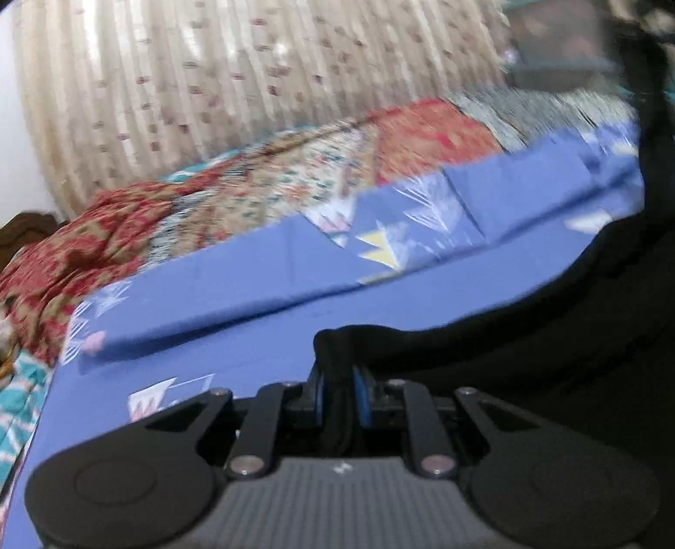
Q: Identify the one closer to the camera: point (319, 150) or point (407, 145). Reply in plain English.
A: Point (407, 145) is closest.
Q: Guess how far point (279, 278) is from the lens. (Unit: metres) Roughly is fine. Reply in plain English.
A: Estimated at 0.41 meters.
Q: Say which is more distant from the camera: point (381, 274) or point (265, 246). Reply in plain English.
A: Point (265, 246) is further.
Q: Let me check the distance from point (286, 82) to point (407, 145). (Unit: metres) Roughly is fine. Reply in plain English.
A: I get 0.78 meters.
